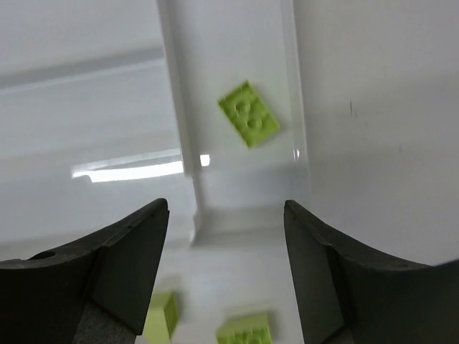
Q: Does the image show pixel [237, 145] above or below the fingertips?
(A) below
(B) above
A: (B)
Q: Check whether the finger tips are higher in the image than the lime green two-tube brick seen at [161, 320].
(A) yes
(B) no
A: (A)
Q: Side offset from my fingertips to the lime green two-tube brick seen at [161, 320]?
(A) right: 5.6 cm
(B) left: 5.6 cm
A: (B)
